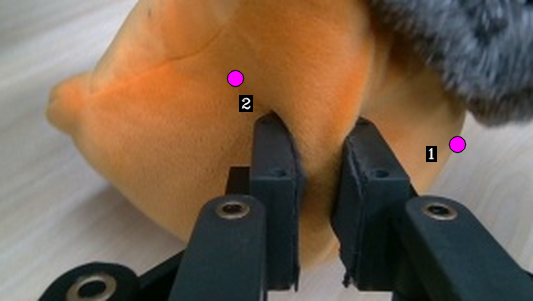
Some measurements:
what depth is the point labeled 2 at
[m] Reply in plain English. In camera coordinates, the point labeled 2 has a depth of 0.104 m.
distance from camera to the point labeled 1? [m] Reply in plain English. The point labeled 1 sits 0.242 m from the camera.
